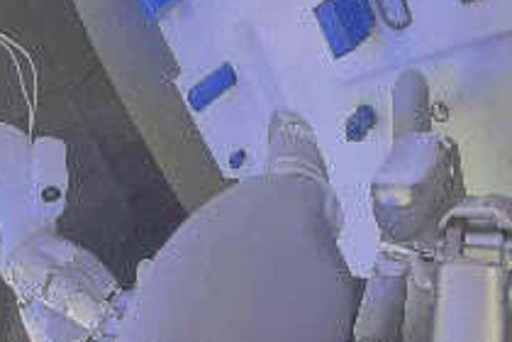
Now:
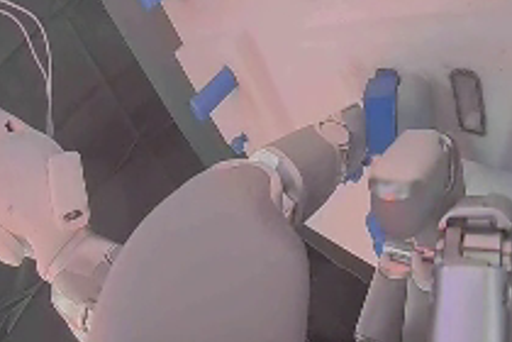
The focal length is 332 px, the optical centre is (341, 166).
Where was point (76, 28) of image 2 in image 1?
[78, 106]
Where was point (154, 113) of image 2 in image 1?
[154, 198]
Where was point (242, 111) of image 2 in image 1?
[241, 110]
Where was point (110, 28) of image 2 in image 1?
[112, 109]
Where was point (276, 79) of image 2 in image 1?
[274, 61]
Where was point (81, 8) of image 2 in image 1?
[84, 87]
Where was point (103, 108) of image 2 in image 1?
[102, 189]
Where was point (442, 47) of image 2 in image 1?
out of view
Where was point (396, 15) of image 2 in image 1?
out of view
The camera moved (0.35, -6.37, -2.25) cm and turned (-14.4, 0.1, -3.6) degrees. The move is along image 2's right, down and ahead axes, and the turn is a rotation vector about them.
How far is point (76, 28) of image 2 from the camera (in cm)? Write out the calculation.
Same point in image 1: (78, 106)
Lens distortion: too large to triangulate
Depth ≈ 75.2 cm
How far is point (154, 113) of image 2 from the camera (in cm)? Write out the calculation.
Same point in image 1: (154, 198)
Lens distortion: too large to triangulate
Depth ≈ 101.5 cm
